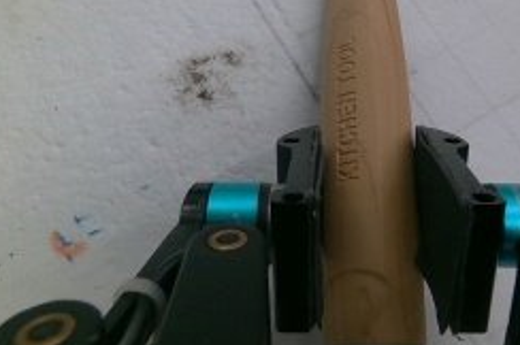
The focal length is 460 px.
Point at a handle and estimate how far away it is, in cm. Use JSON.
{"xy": [367, 154], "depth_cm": 9.3}
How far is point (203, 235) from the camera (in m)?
0.072
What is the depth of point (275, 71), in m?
0.135
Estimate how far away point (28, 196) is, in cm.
11.3
